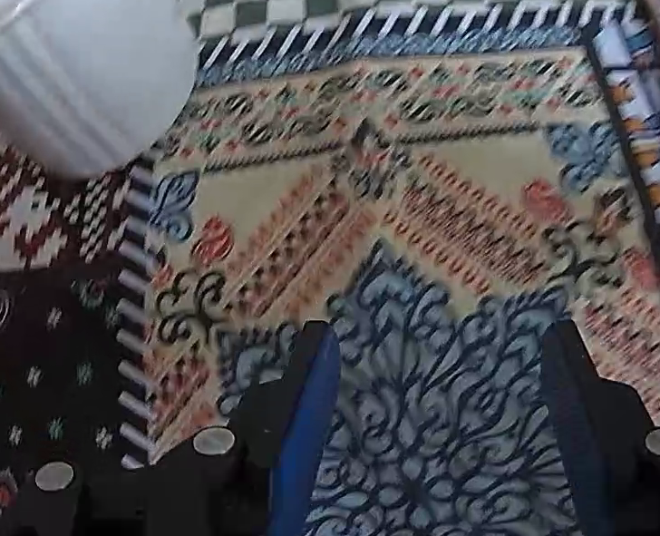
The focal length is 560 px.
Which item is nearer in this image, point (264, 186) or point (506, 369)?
point (506, 369)

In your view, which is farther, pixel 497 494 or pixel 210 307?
pixel 210 307

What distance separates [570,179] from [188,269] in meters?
0.129

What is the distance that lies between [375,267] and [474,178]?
4.4cm

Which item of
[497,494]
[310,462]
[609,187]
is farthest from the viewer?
[609,187]

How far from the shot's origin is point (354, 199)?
17.6 centimetres

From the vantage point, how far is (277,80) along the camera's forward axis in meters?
0.197

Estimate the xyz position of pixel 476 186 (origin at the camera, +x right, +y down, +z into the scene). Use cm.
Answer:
(4.7, -2.6, 17.3)

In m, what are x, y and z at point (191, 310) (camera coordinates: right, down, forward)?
(-0.044, 0.014, 0.173)

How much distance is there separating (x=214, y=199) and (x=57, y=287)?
6.7 centimetres

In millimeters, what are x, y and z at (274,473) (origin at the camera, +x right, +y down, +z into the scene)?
(-9, 31, 79)

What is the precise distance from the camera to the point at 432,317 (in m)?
0.162

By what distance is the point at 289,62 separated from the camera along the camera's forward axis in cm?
19.9

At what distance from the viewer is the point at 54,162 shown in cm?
18.2

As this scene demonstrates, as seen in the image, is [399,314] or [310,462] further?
[399,314]

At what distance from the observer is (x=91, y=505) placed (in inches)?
3.00

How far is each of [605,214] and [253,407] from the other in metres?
0.129

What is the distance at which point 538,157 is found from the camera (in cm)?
17.3

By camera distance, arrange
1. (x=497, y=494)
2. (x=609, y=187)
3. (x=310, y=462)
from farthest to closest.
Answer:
(x=609, y=187), (x=497, y=494), (x=310, y=462)

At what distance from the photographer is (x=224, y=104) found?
0.645 feet

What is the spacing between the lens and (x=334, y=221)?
175mm

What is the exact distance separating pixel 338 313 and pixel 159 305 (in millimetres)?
59
